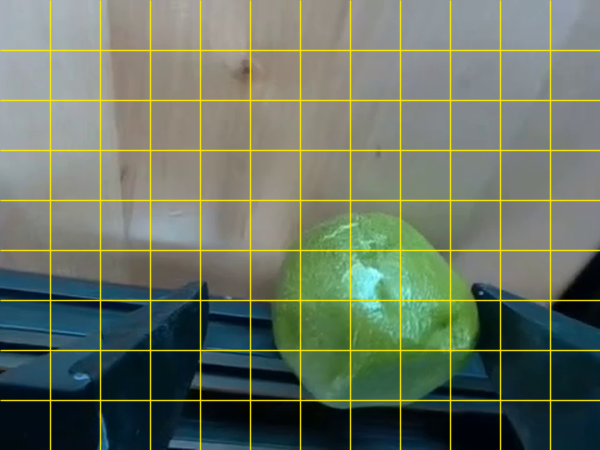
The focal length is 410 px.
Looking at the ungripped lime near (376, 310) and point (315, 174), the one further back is point (315, 174).
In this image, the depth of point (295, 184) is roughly 118mm.
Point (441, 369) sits 94mm from the camera.
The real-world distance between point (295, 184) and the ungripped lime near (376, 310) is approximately 45mm.
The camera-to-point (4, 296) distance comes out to 117mm.
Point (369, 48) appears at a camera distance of 95mm.
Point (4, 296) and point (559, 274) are 184mm apart.
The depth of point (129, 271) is 135mm.
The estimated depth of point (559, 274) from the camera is 146mm.
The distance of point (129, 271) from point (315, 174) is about 72mm.
